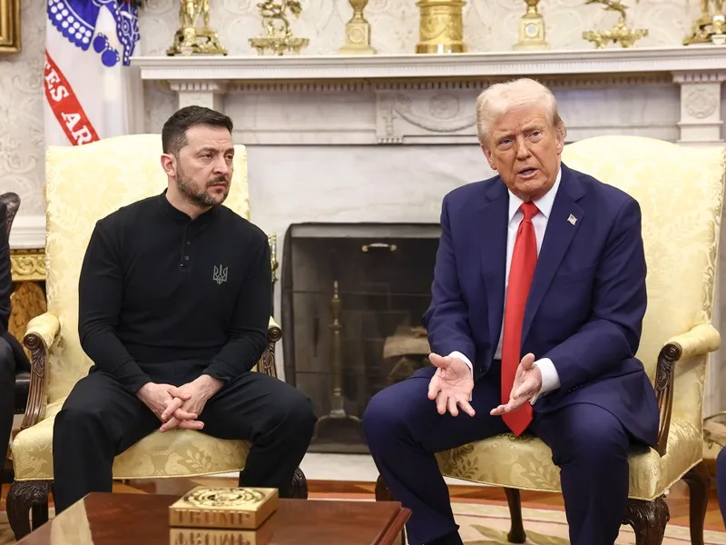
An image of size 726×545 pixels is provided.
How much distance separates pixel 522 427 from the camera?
8.73 feet

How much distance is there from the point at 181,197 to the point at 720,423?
2315mm

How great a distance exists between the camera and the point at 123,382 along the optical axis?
9.34ft

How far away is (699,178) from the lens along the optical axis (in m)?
3.08

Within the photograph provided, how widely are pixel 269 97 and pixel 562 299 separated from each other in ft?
7.31

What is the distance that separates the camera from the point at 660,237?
309 centimetres

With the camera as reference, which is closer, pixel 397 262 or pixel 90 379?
pixel 90 379

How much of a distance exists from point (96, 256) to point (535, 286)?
3.87 feet

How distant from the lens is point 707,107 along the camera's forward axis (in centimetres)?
421

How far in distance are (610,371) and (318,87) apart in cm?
226

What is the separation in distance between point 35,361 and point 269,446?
2.28 ft

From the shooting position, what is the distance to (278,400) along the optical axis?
9.34ft

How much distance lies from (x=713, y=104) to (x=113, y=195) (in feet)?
7.58

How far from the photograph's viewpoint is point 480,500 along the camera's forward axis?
3831mm

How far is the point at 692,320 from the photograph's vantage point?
3.02 metres

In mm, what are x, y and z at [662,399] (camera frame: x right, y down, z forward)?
(739, 313, 2701)

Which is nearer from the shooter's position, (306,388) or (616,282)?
(616,282)

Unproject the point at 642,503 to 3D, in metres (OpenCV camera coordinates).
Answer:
(0.65, 0.54, 2.54)

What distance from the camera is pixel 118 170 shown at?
3.38m

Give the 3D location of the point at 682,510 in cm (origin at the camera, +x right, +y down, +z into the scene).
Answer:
(108, 80, 369)

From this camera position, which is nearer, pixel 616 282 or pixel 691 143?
pixel 616 282
